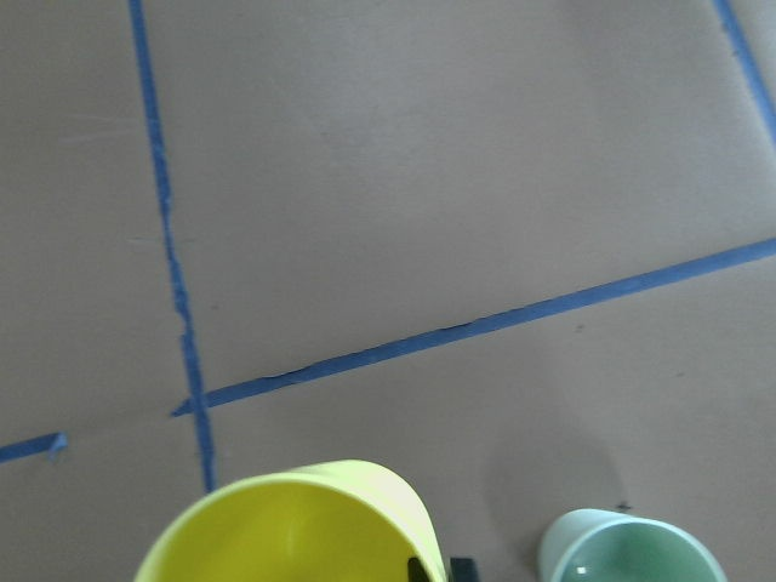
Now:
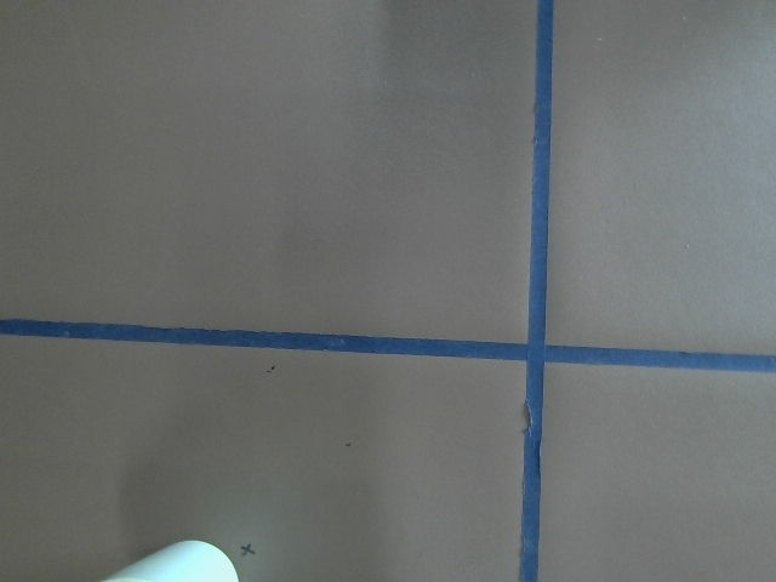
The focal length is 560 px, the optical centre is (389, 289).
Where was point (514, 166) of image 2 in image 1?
[727, 81]
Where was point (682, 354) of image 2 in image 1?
out of view
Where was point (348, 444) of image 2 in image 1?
[680, 374]
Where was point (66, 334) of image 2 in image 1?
[373, 357]
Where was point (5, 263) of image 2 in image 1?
[293, 312]
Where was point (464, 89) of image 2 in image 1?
[654, 30]
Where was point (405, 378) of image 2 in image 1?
[708, 297]
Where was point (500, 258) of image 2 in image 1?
[749, 163]
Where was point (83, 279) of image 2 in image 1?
[371, 303]
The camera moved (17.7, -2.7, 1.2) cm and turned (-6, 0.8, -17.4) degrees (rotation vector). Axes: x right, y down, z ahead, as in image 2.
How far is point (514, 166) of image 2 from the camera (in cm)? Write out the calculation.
In image 1: (727, 81)
Lens distortion: small
Without the rotation = (727, 81) rotated by (6, -0.8, 17.4) degrees = (785, 129)
Parallax in x = 785 − 514 = 271 px
Pixels from centre = 785 − 389 = 396 px
Depth = (focal length × move right − pixels from centre × move ahead) ÷ parallax = (560 × 17.7 − 396 × 1.2) ÷ 271 = (9912 − 475.2) ÷ 271 = 9436.8 ÷ 271 = 34.8 cm
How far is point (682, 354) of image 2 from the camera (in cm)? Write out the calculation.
In image 1: out of view, so can't triangulate
Estimated depth ≈ 33.4 cm
